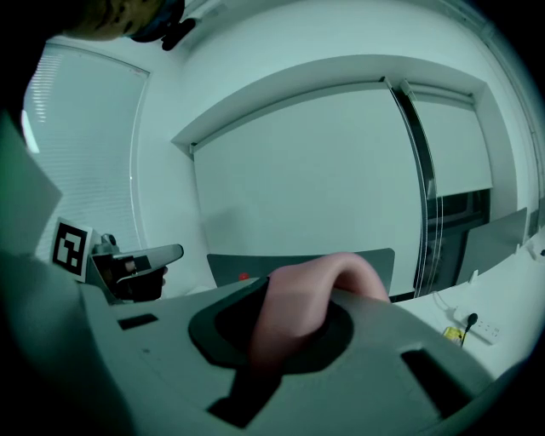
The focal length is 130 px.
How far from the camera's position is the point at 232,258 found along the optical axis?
53.8 cm

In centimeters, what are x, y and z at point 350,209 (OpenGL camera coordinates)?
(33.6, 1.7, -51.4)

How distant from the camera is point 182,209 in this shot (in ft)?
2.451

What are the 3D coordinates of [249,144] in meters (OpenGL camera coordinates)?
(-0.133, 0.382, -0.645)

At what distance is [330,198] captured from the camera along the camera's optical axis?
54.0 centimetres

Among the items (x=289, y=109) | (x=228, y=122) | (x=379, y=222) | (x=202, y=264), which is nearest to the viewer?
(x=379, y=222)

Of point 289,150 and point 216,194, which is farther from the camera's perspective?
point 216,194

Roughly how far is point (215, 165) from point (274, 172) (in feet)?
1.340

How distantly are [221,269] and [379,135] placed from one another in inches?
38.29

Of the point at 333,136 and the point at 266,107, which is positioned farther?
the point at 266,107

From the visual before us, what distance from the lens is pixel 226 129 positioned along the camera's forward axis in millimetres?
688

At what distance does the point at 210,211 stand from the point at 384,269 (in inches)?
37.00

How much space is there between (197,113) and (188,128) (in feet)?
0.386

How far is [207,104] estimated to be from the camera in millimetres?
542

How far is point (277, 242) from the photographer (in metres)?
0.657

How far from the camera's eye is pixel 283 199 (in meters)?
0.616

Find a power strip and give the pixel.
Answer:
(482, 328)

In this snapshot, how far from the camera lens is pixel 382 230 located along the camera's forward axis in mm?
469
